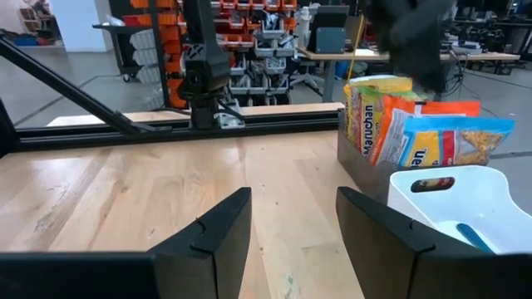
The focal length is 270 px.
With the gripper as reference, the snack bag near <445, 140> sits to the right.
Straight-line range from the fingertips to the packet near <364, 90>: 38 centimeters.
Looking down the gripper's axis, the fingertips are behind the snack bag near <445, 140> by 19 centimeters.
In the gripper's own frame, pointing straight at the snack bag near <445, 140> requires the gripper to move down.
